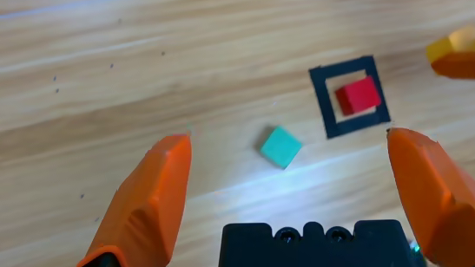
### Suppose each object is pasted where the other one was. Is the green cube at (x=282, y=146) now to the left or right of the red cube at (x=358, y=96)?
Right.

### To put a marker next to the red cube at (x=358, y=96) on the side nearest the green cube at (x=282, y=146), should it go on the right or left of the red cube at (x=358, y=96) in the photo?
Left.

